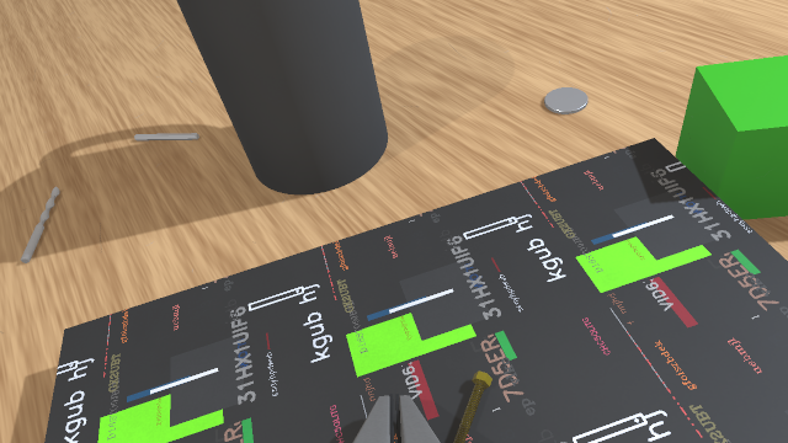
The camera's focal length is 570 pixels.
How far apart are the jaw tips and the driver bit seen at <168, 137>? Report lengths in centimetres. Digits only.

23

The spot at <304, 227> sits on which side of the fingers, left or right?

left

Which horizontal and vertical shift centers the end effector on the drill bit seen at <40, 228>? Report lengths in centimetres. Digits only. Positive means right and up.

-17, 2

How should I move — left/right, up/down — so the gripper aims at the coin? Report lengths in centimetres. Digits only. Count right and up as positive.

9, 9

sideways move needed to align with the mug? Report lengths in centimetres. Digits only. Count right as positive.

-4

